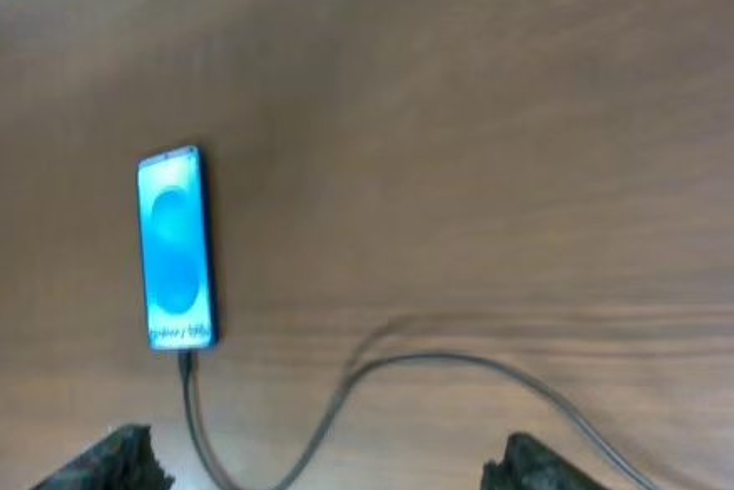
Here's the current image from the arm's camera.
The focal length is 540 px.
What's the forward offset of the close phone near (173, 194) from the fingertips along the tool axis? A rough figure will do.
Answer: Roughly 35 cm.
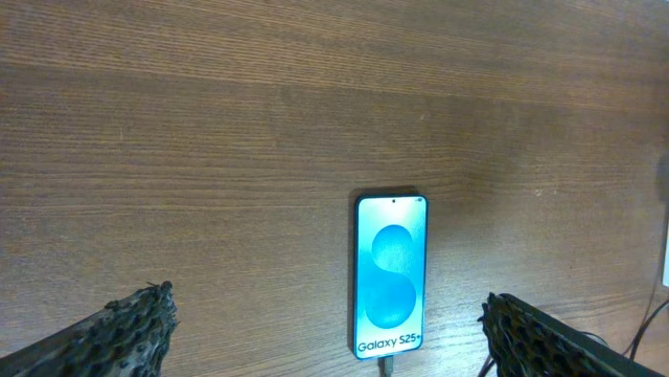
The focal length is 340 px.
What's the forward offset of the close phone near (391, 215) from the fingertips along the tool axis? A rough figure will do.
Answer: Roughly 21 cm.
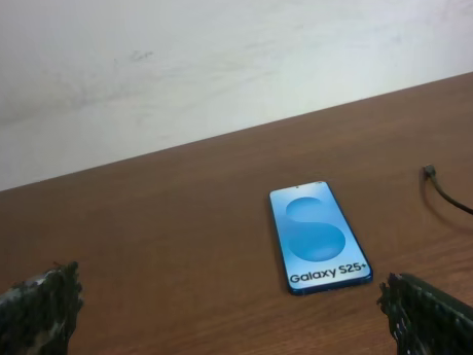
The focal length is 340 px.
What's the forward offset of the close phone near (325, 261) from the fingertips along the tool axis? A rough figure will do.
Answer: Roughly 17 cm.
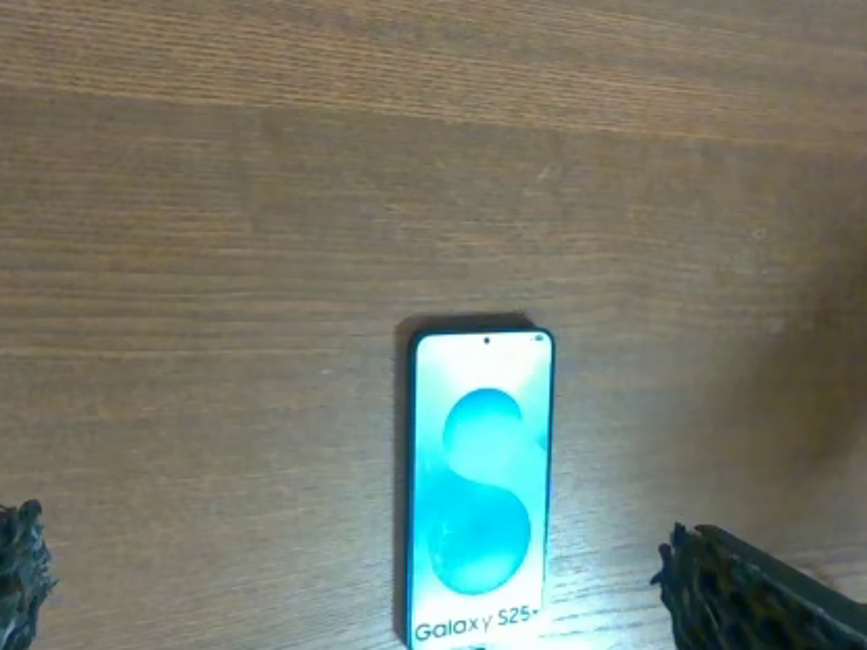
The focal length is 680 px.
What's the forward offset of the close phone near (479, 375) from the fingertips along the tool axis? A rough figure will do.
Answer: Roughly 20 cm.
